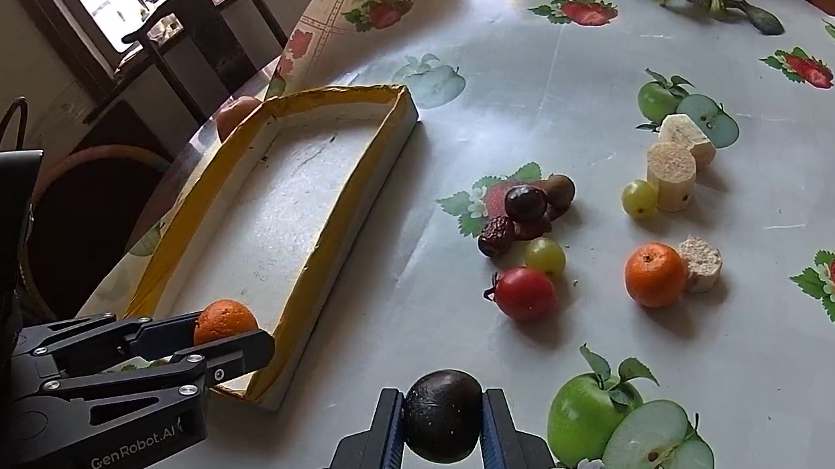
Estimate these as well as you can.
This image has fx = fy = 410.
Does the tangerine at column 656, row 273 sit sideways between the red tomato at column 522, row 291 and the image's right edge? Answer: Yes.
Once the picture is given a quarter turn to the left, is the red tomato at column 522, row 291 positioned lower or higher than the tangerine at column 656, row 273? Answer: Lower.
